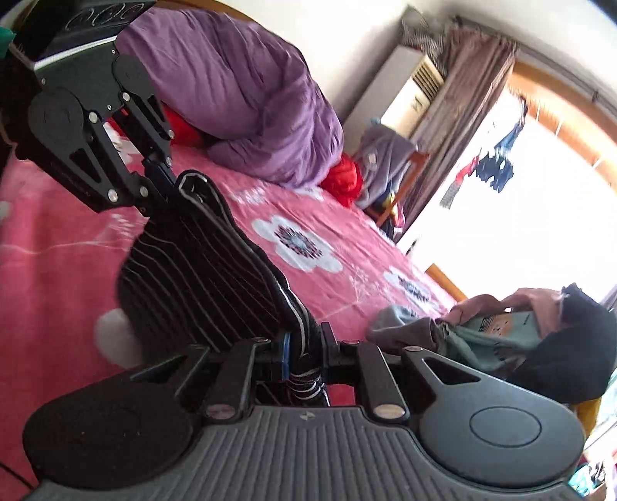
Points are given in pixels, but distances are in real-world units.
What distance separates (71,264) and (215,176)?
507 mm

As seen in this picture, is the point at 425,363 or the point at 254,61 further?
the point at 254,61

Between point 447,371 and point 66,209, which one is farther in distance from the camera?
point 66,209

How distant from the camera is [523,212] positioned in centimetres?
259.6

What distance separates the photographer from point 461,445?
0.145 feet

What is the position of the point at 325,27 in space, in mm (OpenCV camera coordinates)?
(142, -1477, 1375)

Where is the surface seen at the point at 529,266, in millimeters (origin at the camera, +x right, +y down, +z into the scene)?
(2625, 63, 2571)

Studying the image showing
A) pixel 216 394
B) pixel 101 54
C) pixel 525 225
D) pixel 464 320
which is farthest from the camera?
pixel 525 225

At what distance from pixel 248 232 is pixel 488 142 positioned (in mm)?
2501

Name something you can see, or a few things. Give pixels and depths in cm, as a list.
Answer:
- hanging clothes (495, 165): 201.9 cm

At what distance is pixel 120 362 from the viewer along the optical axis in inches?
9.65

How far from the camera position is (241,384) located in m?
0.069

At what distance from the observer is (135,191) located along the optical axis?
15.8 centimetres

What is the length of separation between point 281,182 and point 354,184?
428 mm

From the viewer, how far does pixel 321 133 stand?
3.334 ft

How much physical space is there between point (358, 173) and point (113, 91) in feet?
4.010

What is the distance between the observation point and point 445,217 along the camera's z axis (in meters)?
3.058

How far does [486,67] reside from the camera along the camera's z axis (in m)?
1.560
